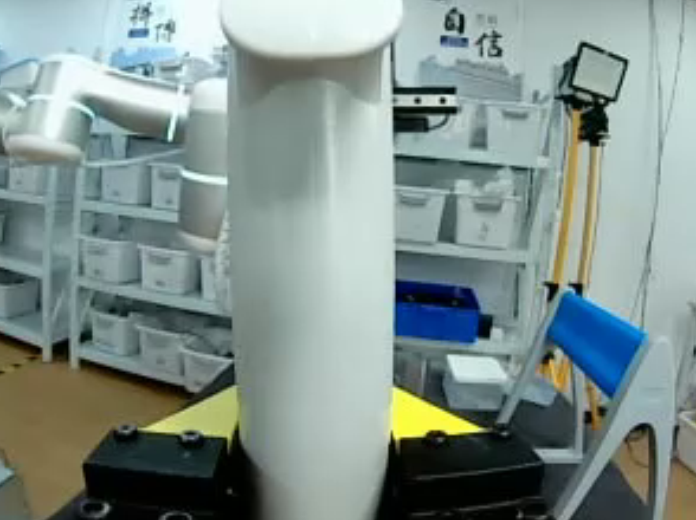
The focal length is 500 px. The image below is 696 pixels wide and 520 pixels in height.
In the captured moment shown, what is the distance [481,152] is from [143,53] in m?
2.176

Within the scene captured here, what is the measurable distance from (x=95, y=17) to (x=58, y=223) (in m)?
1.457

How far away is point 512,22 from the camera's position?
8.245 ft

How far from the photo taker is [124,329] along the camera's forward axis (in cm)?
246.4

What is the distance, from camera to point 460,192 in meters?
2.072

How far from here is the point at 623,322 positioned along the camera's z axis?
1.489 feet

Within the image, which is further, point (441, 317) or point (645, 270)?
point (645, 270)

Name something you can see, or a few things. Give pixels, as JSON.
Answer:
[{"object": "white pipette", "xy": [308, 341]}]

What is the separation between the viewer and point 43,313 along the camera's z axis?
2.471 meters

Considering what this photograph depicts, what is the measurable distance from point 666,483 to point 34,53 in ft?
13.128

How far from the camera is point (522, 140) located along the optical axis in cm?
208.6

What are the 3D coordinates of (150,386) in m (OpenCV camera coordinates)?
(-1.036, 0.694, 2.457)

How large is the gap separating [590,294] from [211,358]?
205.2cm

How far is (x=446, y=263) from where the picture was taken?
8.781 feet

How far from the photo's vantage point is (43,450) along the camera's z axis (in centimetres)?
165.2

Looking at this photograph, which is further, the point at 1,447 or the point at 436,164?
the point at 436,164

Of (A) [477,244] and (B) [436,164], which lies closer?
(A) [477,244]

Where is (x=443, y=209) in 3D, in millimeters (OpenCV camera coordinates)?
(422, -219, 2162)
